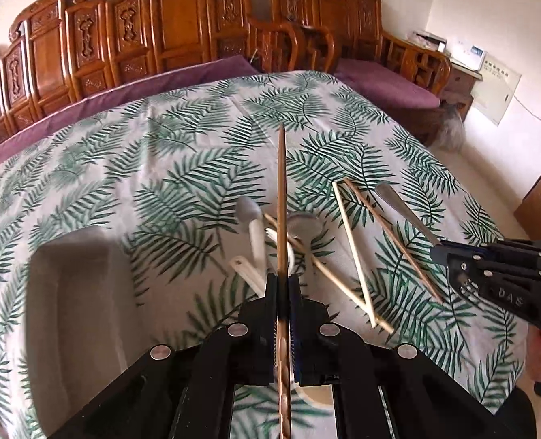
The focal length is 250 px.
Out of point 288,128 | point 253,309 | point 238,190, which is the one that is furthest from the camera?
point 288,128

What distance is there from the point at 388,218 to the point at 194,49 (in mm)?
1158

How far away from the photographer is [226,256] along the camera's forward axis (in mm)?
256

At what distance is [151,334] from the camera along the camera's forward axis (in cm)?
19.7

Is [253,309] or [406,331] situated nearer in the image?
[253,309]

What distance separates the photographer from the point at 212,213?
290 millimetres

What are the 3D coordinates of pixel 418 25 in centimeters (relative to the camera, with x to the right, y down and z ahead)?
(106.3, -143.9, 116.4)

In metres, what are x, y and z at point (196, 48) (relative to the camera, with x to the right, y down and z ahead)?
(-0.364, -0.810, 0.944)

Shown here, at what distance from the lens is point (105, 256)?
23.2cm

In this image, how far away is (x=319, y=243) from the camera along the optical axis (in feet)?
0.882

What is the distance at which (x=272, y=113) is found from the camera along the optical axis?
0.449m

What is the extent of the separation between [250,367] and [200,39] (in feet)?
4.208

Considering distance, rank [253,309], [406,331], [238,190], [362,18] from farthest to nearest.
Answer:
[362,18] > [238,190] > [406,331] > [253,309]

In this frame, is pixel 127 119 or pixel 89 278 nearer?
pixel 89 278

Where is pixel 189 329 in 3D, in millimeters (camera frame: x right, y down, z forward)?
(-75, 100, 205)

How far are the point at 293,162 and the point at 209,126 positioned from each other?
173mm

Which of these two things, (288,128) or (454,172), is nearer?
(288,128)

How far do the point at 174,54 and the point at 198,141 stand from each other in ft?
2.999

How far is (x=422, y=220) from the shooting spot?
0.294 meters

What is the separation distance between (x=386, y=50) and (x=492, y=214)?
3.873 feet

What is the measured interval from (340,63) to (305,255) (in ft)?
3.768

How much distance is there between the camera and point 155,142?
382 millimetres

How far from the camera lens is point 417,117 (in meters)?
0.912
